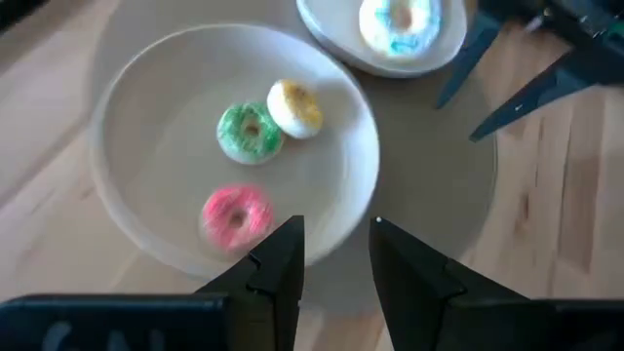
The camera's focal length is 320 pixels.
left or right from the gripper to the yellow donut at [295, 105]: left
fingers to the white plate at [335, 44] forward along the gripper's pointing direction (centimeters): 22.4
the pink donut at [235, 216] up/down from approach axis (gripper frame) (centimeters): 4.1 down
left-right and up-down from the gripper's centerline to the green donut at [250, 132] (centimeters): 5.9 to the left, 0.7 up
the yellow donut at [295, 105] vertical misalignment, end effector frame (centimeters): 2.5 up
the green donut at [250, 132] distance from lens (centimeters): 23.7
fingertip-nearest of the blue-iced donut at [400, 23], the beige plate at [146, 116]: beige plate
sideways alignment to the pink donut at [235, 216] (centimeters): 6.3 to the left
